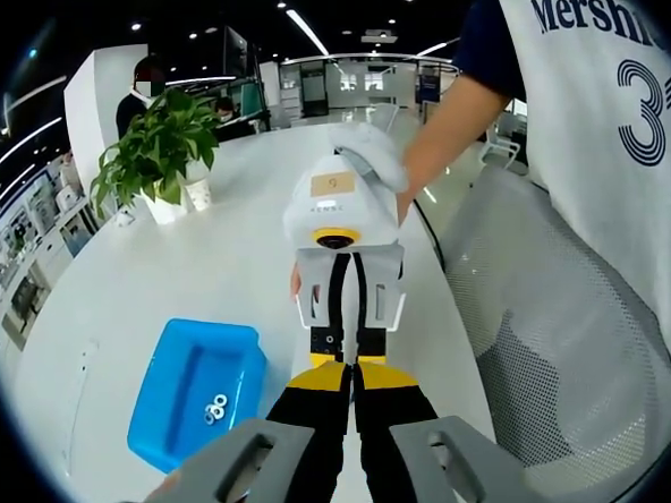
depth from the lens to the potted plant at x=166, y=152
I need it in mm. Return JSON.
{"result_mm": 404}
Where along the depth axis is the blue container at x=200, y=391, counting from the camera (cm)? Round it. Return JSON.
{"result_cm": 20}
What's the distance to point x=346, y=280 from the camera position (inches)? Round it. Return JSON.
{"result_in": 13}
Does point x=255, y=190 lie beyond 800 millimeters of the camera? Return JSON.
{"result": false}
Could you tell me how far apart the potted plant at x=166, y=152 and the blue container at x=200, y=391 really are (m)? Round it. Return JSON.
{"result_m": 0.49}
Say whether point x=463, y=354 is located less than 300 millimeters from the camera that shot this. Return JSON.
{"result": true}
